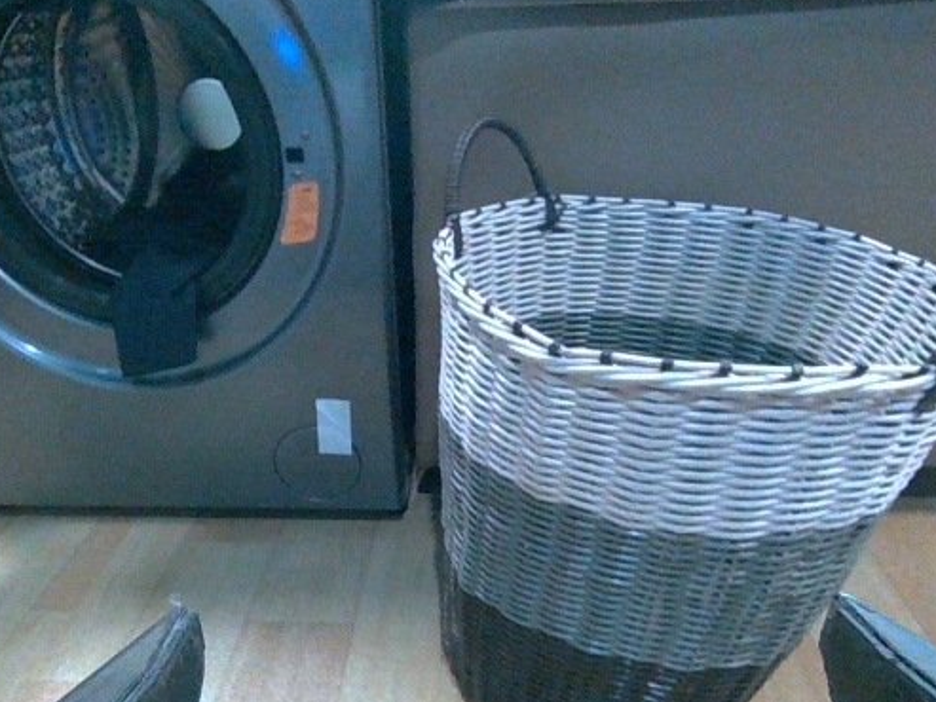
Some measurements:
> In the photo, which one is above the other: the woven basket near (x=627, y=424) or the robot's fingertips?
the woven basket near (x=627, y=424)
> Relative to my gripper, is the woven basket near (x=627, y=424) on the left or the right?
right
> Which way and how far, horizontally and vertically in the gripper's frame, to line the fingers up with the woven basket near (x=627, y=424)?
right: 0.120m; down: 0.164m
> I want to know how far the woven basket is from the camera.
about 0.498m
